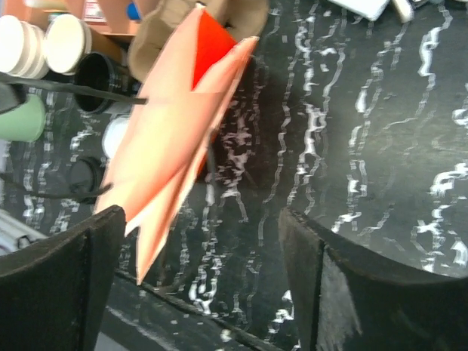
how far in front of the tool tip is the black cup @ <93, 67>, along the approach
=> 36.3 centimeters in the pointing direction.
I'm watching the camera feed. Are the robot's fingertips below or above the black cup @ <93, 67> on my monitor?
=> In the image, the robot's fingertips are below the black cup @ <93, 67>.
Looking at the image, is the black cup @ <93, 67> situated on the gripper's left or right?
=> The answer is left.
